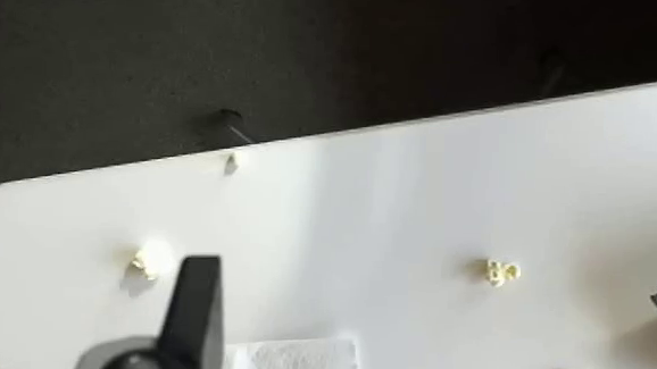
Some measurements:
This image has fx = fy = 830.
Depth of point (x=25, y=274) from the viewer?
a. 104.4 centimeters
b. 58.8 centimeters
b.

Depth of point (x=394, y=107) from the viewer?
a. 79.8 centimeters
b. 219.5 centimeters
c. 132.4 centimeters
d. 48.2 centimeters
c.

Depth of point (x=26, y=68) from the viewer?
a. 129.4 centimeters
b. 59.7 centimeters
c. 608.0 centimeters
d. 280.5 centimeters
a.

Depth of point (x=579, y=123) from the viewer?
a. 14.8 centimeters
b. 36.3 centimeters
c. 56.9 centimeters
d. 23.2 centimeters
c.

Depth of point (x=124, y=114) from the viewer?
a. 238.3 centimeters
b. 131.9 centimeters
b.

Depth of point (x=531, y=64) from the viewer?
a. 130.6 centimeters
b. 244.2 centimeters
a.

